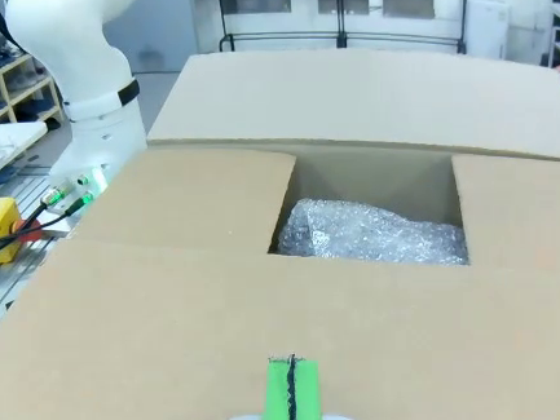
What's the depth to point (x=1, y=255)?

~67.2 centimetres.

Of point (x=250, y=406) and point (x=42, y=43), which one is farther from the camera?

Point (x=42, y=43).

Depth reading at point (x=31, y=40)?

~52.7 centimetres.

